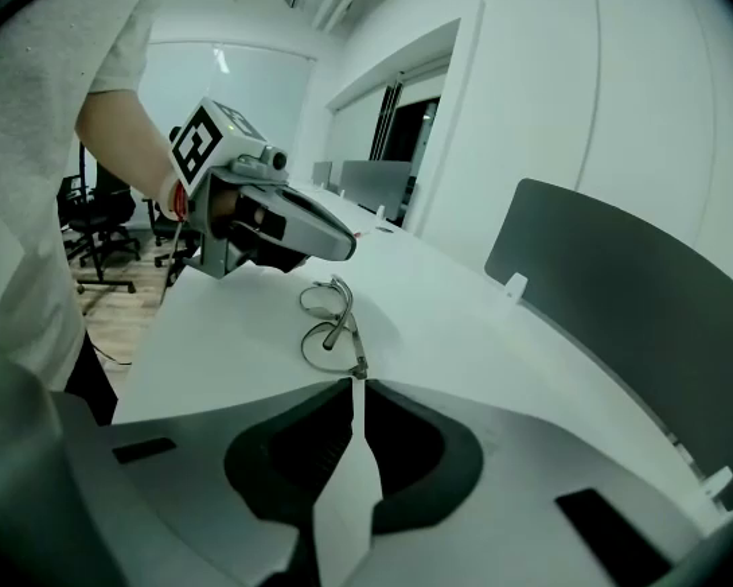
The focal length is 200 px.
please estimate depth for the spot at (378, 345)
Tell me briefly.
Roughly 20.3 centimetres.

please estimate depth for the spot at (439, 123)
Tell me briefly.
Roughly 63.0 centimetres.

please estimate depth for the spot at (347, 111)
Tell me briefly.
Roughly 172.7 centimetres.

please estimate depth for the spot at (506, 229)
Tell me briefly.
Roughly 40.0 centimetres.

please estimate depth for the spot at (226, 343)
Tell me briefly.
Roughly 15.1 centimetres.

